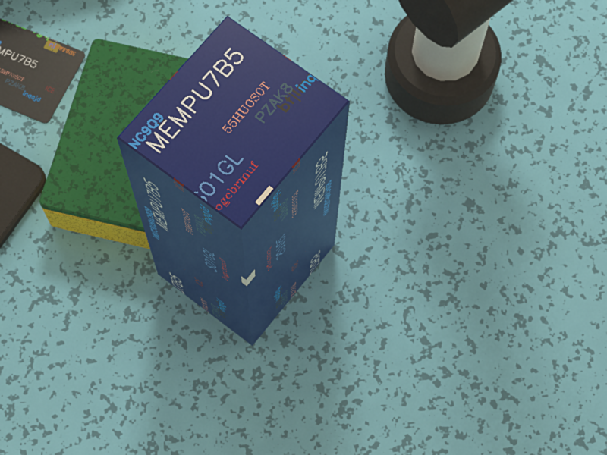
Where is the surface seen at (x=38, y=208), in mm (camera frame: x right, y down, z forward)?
(-160, -11, 775)

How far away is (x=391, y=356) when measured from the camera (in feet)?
2.449

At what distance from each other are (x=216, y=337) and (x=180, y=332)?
0.069 ft

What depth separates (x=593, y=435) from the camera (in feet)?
2.402

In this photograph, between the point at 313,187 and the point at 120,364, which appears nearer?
the point at 313,187

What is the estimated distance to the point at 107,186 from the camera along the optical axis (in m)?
0.742

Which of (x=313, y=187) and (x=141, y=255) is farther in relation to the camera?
(x=141, y=255)

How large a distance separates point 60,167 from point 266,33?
164mm

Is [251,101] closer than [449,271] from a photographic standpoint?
Yes

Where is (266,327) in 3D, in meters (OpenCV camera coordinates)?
(-0.021, 0.058, 0.748)

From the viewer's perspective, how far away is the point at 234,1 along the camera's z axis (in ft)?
2.710

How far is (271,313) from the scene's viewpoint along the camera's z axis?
0.734m

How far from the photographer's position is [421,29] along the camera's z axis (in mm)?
713

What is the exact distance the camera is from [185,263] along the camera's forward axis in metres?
0.689

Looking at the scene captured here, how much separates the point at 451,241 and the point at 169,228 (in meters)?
0.198

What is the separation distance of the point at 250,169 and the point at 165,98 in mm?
52

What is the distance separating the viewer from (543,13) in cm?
82.6
